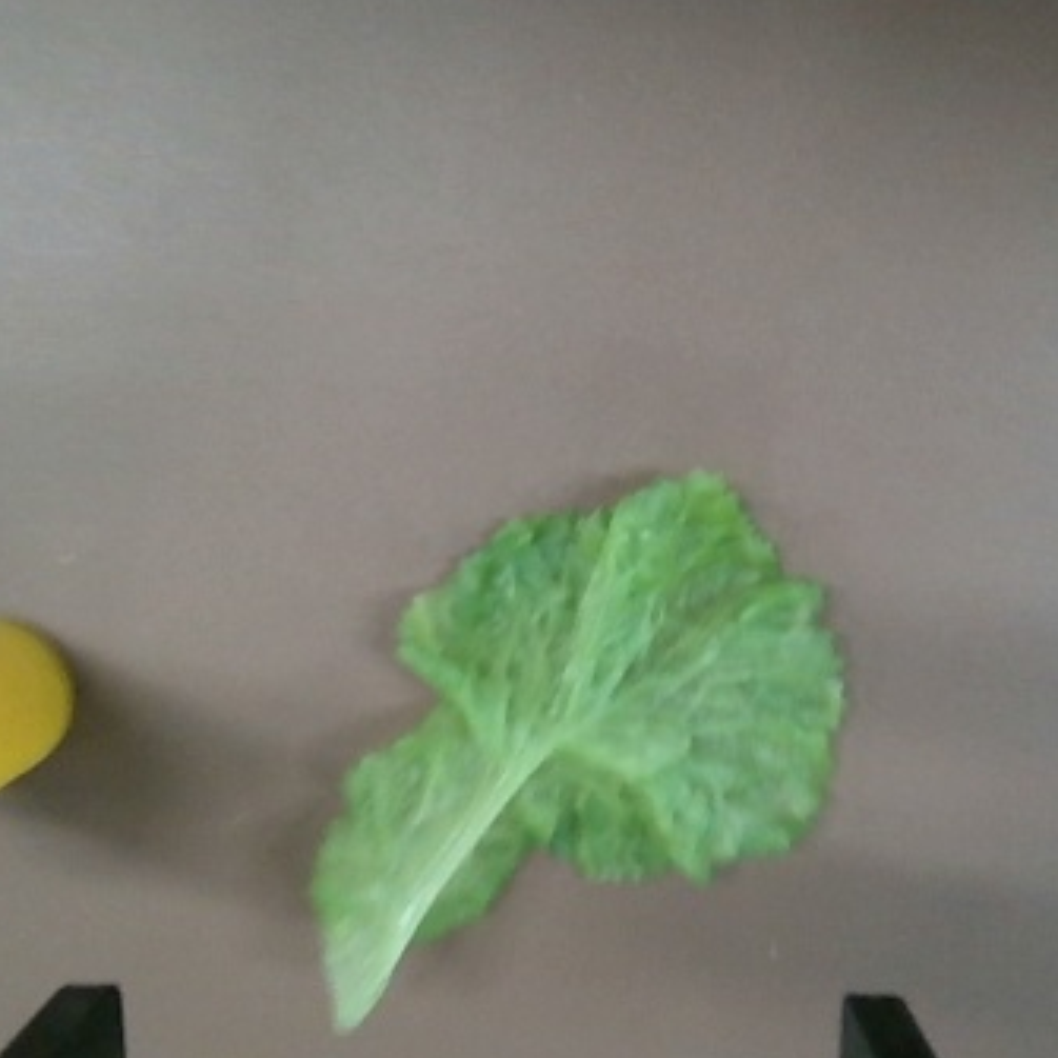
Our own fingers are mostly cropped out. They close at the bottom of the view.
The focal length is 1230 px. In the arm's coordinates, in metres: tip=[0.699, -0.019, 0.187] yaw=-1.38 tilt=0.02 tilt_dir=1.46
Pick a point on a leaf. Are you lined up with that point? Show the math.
Leaf: at (592, 724)
Where the gripper would land: (540, 729)
Error right in the image ≈ 0.014 m
Error up in the image ≈ 0.001 m
Image right, in the arm's axes = (cos(yaw), sin(yaw)) = (cos(-1.38), sin(-1.38)) = (0.190, -0.982)
Image up, in the arm's axes = (-sin(yaw), cos(yaw)) = (0.982, 0.190)
Move = error right · image right + error up · image up = 0.014 · (0.190, -0.982) + 0.001 · (0.982, 0.190) = (0.004, -0.014) m
Target = tip + move = (0.699, -0.019) + (0.004, -0.014) = (0.703, -0.033) m
Length of the move = √(0.004² + (-0.014)²) = 0.015 m
Lined up (within 0.02 m)? 0.015 < 0.02, so yes
